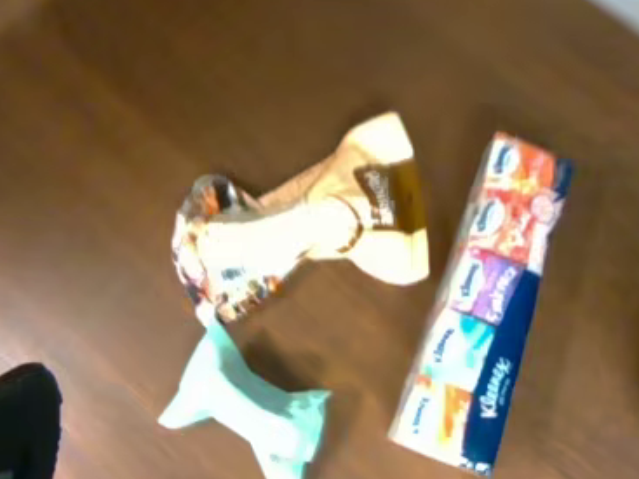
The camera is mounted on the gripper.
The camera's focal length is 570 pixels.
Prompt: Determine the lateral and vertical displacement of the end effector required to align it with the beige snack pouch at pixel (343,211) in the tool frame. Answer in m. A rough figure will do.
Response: left: 0.03, down: 0.15

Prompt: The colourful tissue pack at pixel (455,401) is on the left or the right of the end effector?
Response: right

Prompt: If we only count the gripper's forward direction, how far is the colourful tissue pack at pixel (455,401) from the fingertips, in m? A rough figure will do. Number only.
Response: 0.23

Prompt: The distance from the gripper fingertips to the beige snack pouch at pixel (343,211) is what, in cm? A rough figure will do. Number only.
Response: 38

